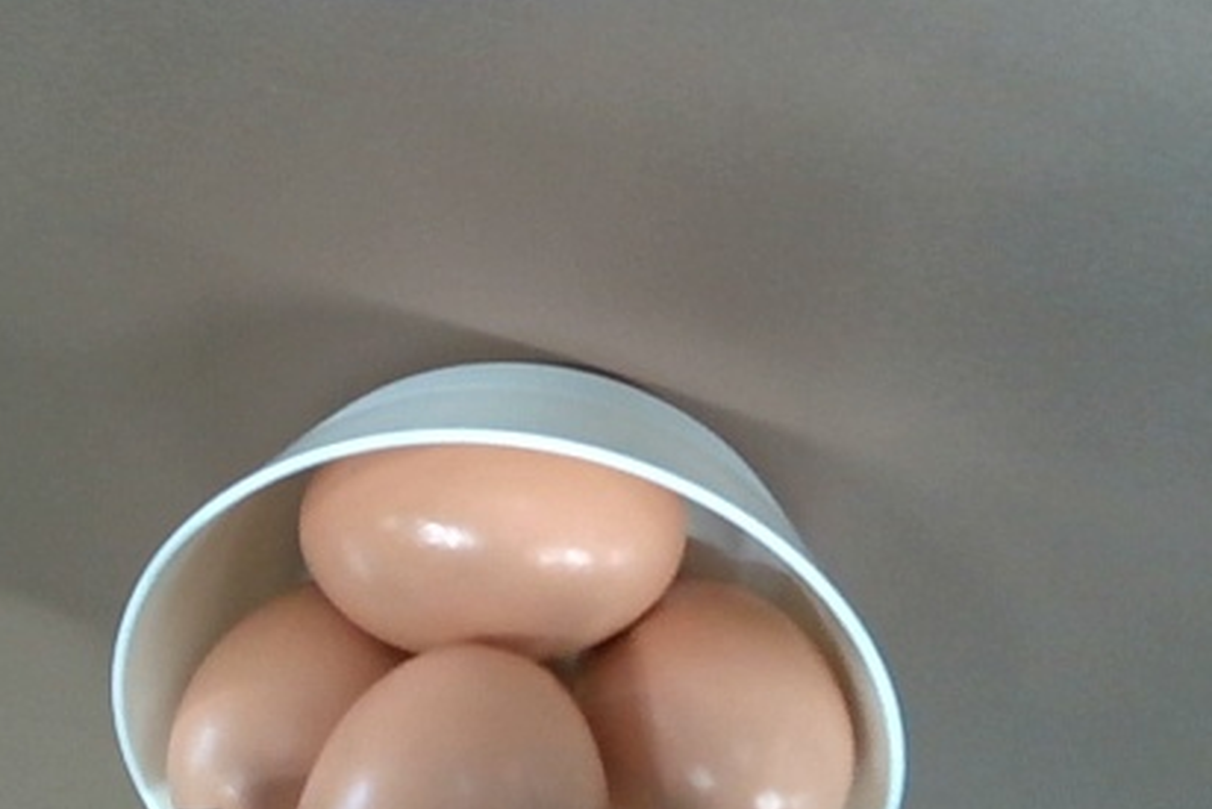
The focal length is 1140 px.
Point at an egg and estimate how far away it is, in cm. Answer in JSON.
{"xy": [525, 551], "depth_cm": 16.3}
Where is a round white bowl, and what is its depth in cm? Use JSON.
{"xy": [230, 557], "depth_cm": 18.8}
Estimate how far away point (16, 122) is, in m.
0.182
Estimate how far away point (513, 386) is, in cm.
17.0
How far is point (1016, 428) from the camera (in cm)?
18.4
